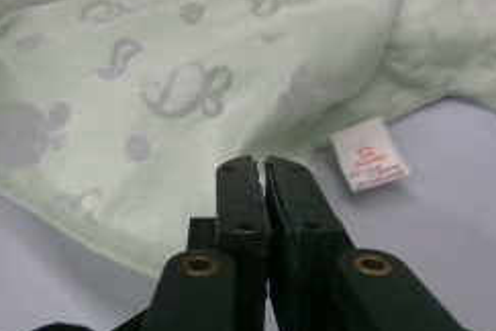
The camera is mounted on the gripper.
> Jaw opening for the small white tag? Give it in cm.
About 2.1 cm.
